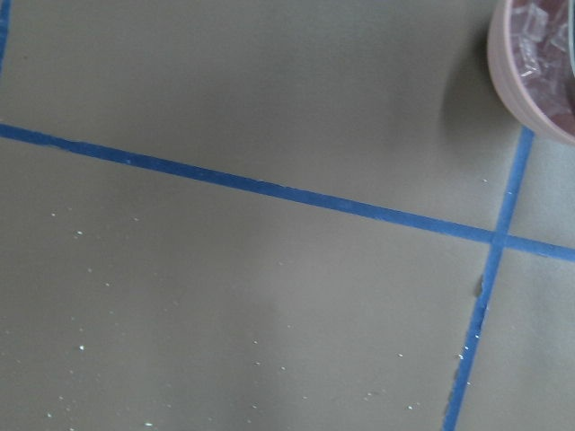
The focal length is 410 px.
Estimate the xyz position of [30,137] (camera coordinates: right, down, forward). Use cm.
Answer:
(-19.3, -5.7, 31.1)

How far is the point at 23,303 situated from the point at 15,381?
0.207 ft

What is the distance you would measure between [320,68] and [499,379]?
0.281 meters

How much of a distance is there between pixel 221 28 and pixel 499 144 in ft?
0.746

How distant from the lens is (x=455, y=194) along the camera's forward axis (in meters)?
0.318

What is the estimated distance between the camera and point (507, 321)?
0.325m

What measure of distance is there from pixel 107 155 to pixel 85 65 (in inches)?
2.71

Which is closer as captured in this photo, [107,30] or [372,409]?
[107,30]

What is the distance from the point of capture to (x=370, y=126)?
314mm

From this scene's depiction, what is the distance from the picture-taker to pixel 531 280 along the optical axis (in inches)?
12.73

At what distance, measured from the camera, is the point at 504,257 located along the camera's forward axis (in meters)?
0.322

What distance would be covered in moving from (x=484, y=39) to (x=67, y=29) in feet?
1.023

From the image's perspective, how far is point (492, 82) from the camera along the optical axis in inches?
12.28

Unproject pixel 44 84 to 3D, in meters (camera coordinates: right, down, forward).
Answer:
(-0.182, -0.097, 0.309)

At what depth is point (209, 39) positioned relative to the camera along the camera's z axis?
0.309 meters

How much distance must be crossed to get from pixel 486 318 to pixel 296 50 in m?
0.254

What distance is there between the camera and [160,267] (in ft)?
1.047

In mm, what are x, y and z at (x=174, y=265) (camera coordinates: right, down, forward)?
(-87, 40, 319)

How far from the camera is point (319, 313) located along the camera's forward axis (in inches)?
12.71
